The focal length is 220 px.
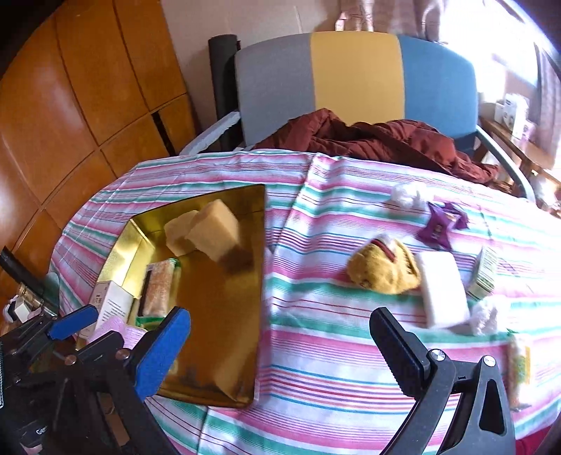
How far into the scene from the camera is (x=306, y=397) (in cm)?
16.4

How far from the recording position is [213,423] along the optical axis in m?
0.16

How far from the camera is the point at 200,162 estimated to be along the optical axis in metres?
0.53

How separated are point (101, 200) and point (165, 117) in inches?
27.66

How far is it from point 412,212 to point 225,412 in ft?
1.20

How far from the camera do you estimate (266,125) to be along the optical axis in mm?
915

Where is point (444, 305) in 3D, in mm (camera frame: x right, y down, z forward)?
(180, 66, 177)

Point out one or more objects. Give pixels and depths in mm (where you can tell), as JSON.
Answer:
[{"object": "dark red blanket", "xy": [386, 140], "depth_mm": 441}, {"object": "tin", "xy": [217, 315], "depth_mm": 241}, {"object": "white block", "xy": [442, 294], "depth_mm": 186}, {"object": "purple wrapper", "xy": [442, 224], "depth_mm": 231}, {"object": "small green box", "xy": [486, 273]}]

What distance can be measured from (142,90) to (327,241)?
127.4 cm

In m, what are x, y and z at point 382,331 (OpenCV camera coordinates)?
(0.050, 0.042, 0.090)

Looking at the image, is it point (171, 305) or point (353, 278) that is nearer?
point (353, 278)

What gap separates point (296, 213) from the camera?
323 mm

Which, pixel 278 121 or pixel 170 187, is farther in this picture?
pixel 278 121

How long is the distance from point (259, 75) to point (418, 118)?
2.360 feet

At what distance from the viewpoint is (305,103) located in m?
0.78

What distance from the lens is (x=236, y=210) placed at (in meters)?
0.33

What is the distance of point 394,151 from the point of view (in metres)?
0.44

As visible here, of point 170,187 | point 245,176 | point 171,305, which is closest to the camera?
point 171,305
